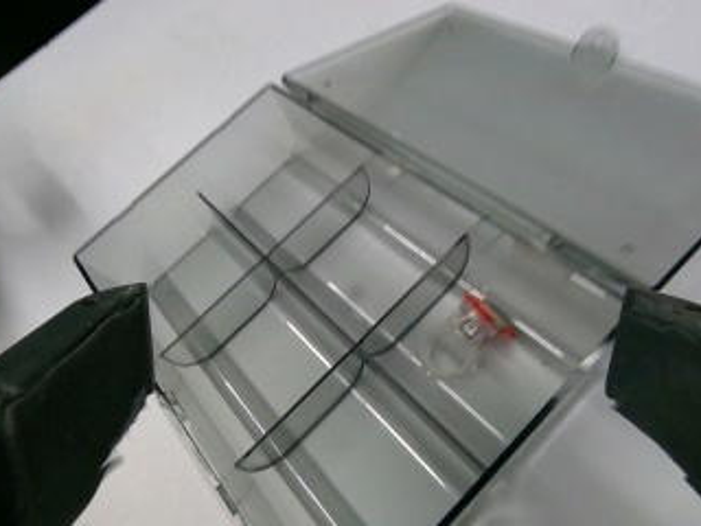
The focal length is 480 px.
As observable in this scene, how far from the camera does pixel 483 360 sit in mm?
181

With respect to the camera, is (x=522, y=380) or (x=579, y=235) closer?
(x=522, y=380)

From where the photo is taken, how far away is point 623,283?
0.450 feet

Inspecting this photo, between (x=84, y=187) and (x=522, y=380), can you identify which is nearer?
(x=522, y=380)

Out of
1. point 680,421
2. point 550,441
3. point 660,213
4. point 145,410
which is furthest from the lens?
point 145,410

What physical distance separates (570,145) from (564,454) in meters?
0.133

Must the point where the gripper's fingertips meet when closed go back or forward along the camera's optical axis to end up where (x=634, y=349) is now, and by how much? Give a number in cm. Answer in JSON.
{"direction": "back", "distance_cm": 3.2}

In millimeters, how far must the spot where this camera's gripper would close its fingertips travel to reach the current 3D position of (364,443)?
91

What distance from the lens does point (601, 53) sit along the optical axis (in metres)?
0.238

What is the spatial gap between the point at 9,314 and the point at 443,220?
25.5 cm

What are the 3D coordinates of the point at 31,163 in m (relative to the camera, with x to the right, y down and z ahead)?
(-0.238, -0.075, 0.343)

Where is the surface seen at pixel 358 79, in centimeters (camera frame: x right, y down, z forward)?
(0.4, -10.7, 28.0)

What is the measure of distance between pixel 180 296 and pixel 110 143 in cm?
15.4

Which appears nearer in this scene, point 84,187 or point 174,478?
point 174,478

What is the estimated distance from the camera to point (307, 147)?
25.5 centimetres

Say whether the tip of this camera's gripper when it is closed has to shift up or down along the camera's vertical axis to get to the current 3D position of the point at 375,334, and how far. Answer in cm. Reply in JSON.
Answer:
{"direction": "down", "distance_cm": 2.3}

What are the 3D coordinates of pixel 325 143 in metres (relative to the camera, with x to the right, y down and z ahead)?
(-0.012, -0.057, 0.228)

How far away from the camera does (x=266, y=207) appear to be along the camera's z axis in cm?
25.0

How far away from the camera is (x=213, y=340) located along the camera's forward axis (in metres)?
0.220

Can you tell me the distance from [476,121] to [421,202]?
0.073 meters

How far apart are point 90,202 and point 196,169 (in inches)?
4.74

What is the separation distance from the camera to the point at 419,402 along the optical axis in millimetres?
180

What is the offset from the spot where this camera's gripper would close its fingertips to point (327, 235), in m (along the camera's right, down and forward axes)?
(-0.015, -0.020, 0.116)

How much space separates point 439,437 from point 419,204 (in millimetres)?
91

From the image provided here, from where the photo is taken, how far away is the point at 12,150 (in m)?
0.361

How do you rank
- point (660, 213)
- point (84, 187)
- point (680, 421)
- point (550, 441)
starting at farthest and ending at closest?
point (84, 187), point (660, 213), point (550, 441), point (680, 421)

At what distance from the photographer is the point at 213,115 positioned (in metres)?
0.304
